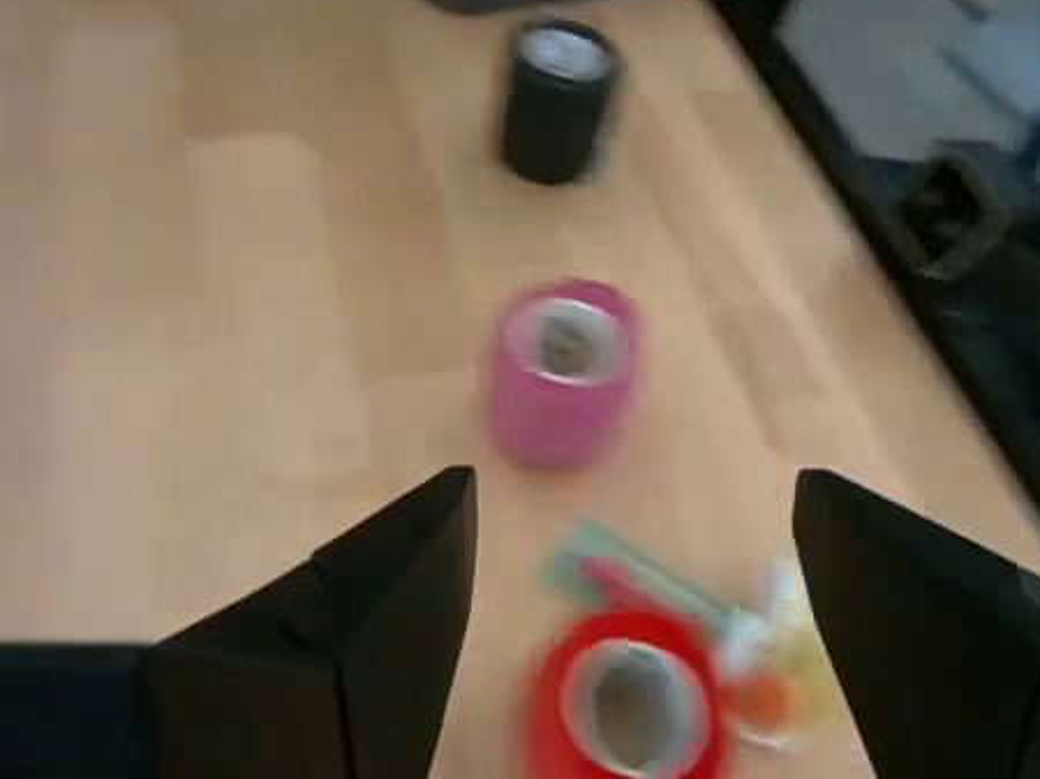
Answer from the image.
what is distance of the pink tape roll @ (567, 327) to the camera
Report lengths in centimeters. It's roughly 23.9 centimeters from the lens.
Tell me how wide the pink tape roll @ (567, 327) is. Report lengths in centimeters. It measures about 4.4 centimeters.
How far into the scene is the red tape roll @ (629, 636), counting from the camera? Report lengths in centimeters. About 19.2 centimeters.
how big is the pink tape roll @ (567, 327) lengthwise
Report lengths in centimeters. 6.5 centimeters or so.
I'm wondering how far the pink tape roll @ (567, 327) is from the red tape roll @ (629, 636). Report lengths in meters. 0.096 meters
